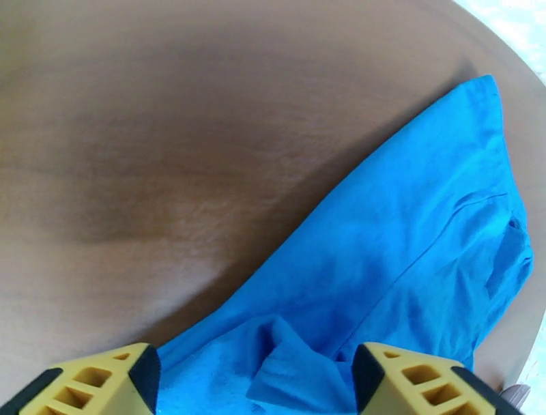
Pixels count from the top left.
| lens-to-surface at (489, 306) distance | 192 millimeters |
| deeper object, the surface at (389, 13) vs the surface at (151, 66) | the surface at (389, 13) |
| the surface at (54, 343)-to-surface at (412, 72) depth gap | 29 millimeters |
